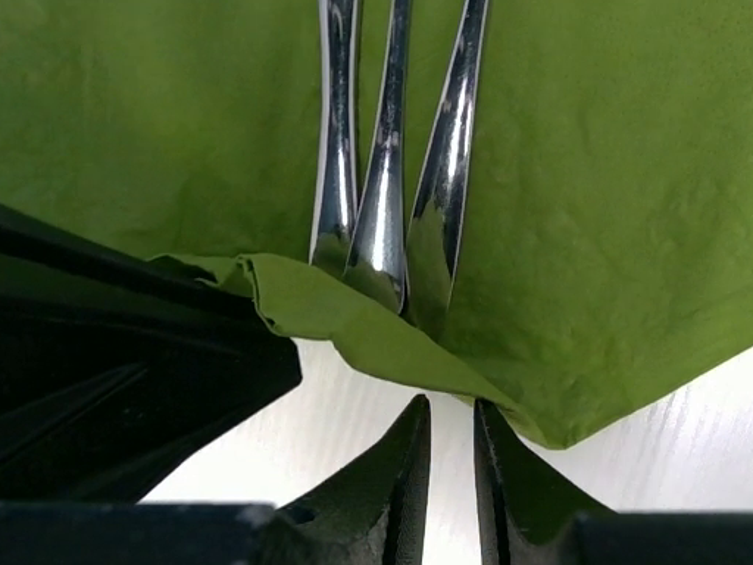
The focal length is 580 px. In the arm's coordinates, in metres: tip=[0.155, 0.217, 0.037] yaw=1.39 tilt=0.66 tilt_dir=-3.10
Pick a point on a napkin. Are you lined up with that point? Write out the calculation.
Napkin: pixel (649, 212)
Where the gripper would land if lowered straight down: (453, 404)
Error right in the picture ~ 0.049 m
Error up in the picture ~ 0.051 m
Picture right, in the arm's axes = (cos(yaw), sin(yaw)) = (cos(1.39), sin(1.39)) = (0.180, 0.984)
Picture up, in the arm's axes = (-sin(yaw), cos(yaw)) = (-0.984, 0.180)
Move = error right * picture right + error up * picture up = 0.049 * (0.180, 0.984) + 0.051 * (-0.984, 0.180) = (-0.041, 0.057) m
Goal = tip + move = (0.155, 0.217) + (-0.041, 0.057) = (0.114, 0.274) m
Distance to move = sqrt((-0.041)**2 + 0.057**2) = 0.070 m
Lined up (within 0.02 m)? 0.070 >= 0.02, so no
